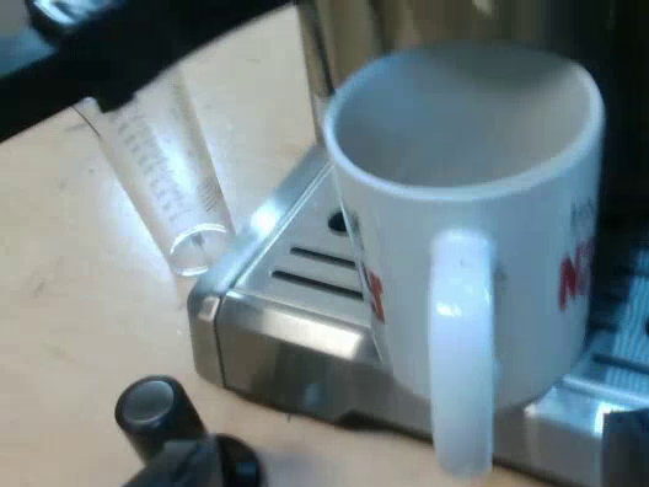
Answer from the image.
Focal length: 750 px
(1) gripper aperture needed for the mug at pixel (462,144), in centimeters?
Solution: 7.4 centimeters
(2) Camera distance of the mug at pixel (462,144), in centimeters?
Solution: 25.2 centimeters
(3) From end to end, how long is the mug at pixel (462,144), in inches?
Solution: 4.8 inches
